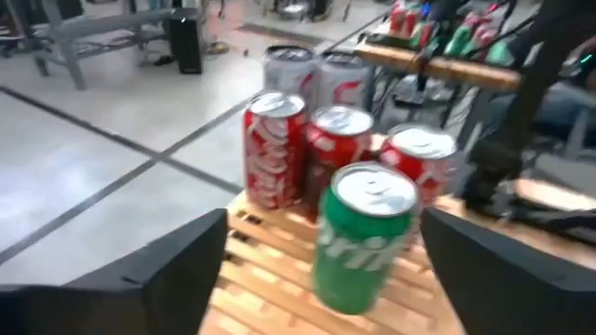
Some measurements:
For alignment with the green can, the direction of travel is right.
Going by the hand-eye camera, the hand must shift toward the green can down.
The axial distance from the jaws to the green can is 7 centimeters.
